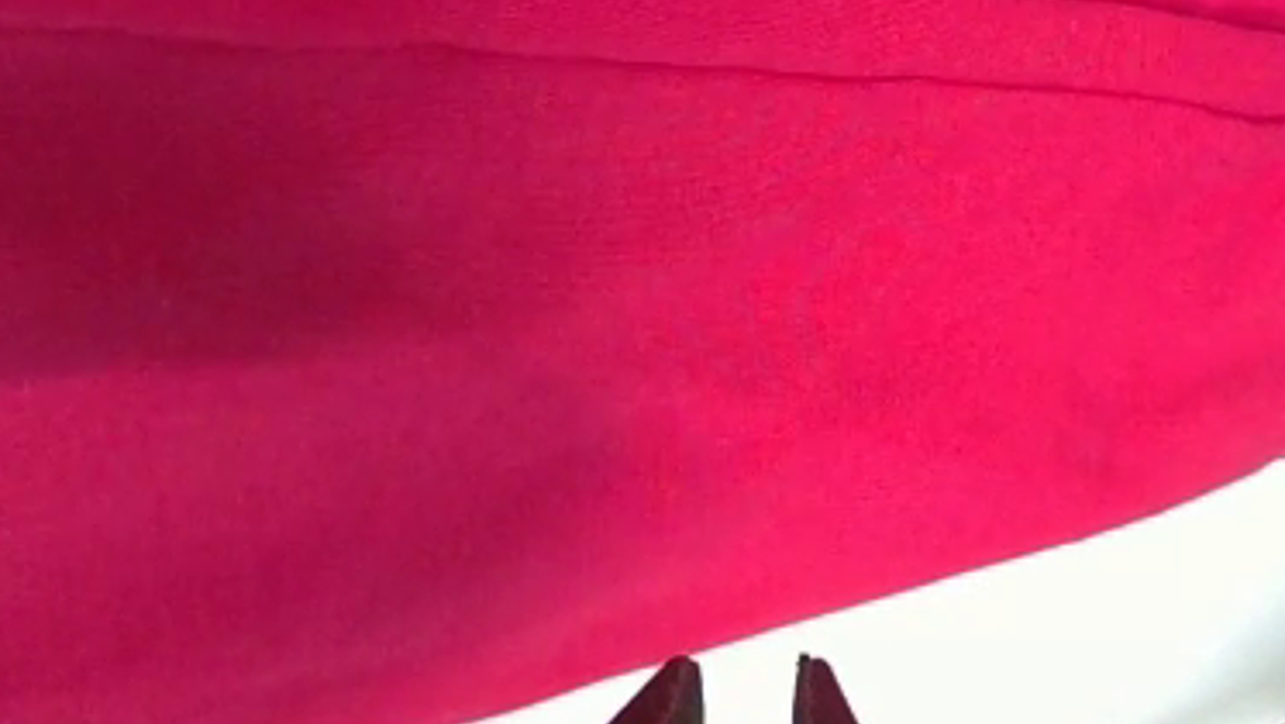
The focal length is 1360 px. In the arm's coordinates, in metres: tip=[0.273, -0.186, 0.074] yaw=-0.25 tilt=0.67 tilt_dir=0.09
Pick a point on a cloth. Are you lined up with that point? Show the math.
Cloth: pixel (394, 215)
Going straight down, the gripper lands at: (490, 429)
Gap right in the image ≈ -0.008 m
Gap up in the image ≈ 0.035 m
Image right, in the arm's axes = (cos(yaw), sin(yaw)) = (cos(-0.25), sin(-0.25)) = (0.969, -0.247)
Image up, in the arm's axes = (-sin(yaw), cos(yaw)) = (0.247, 0.969)
Move = gap right * image right + gap up * image up = -0.008 * (0.969, -0.247) + 0.035 * (0.247, 0.969) = (0.001, 0.036) m
Goal = tip + move = (0.273, -0.186) + (0.001, 0.036) = (0.274, -0.150) m
Distance to move = sqrt(0.001^2 + 0.036^2) = 0.036 m
Lined up (within 0.02 m)? 0.036 >= 0.02, so no
